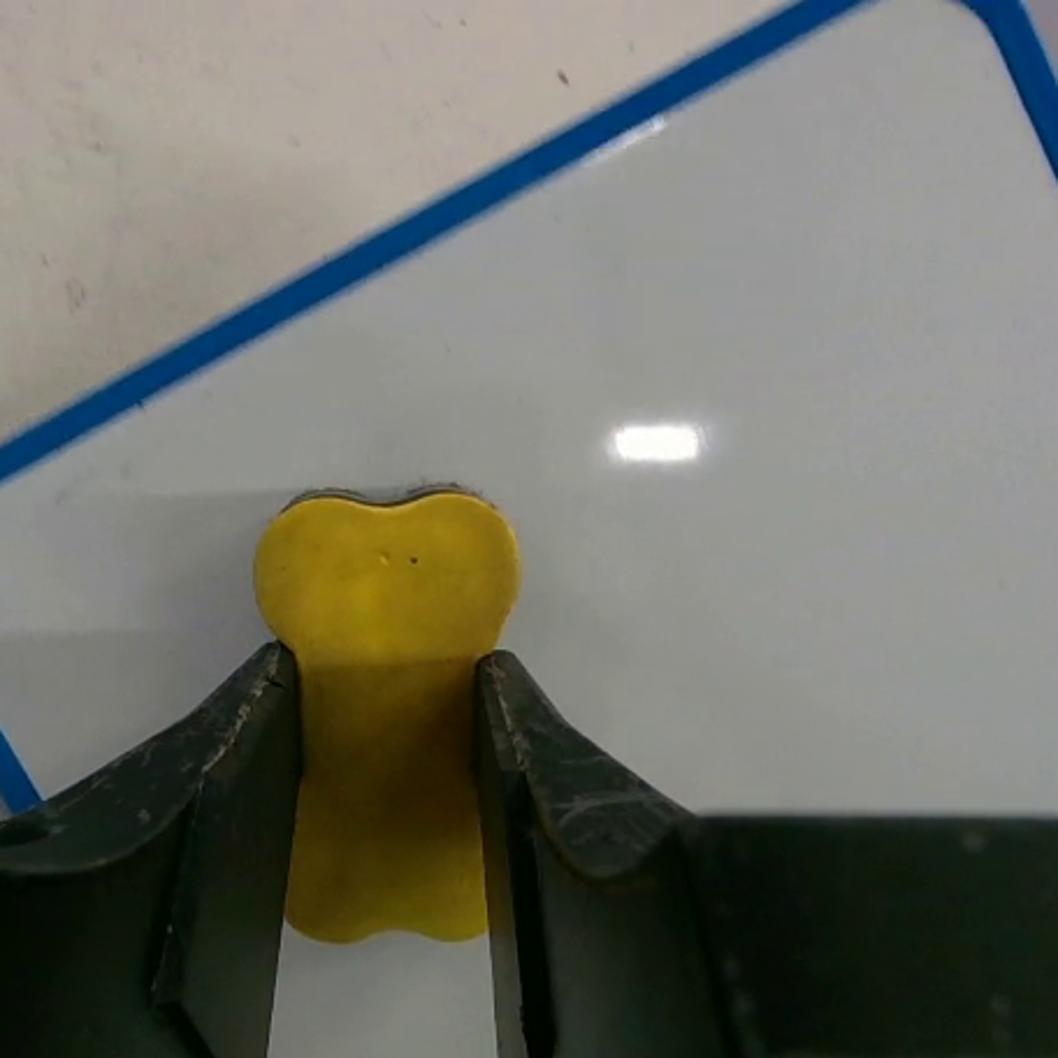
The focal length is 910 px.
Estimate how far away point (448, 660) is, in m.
0.139
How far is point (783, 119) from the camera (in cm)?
14.5
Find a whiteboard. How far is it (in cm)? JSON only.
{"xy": [799, 360], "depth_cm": 15.1}
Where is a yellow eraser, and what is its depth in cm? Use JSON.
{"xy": [386, 597], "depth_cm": 13.7}
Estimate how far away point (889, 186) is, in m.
0.146
